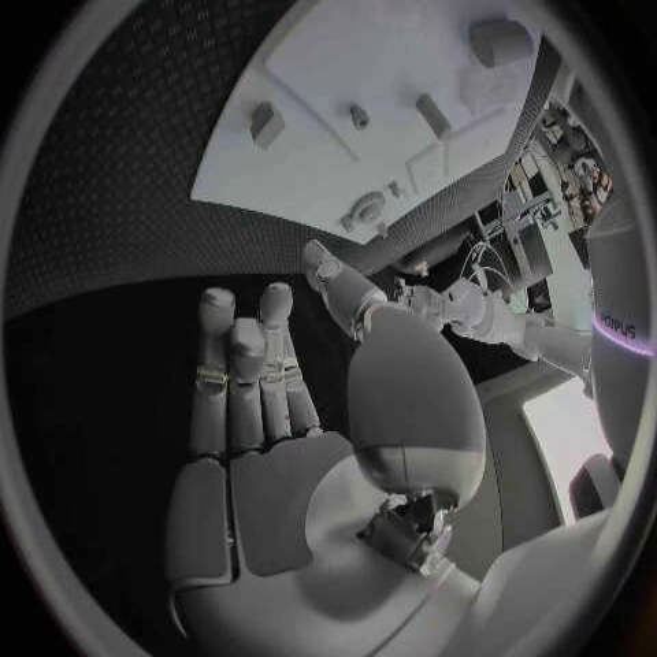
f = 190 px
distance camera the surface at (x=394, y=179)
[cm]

That's 23.4 centimetres.

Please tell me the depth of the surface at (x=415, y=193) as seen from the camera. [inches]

It's 11.4 inches away.

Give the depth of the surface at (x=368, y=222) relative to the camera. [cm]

29.1 centimetres.

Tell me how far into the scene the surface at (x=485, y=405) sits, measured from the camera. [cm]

Maybe 195.6 centimetres.

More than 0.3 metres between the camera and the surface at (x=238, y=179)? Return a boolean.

False

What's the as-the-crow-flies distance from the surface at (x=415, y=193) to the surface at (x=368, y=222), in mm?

Around 113 millimetres.

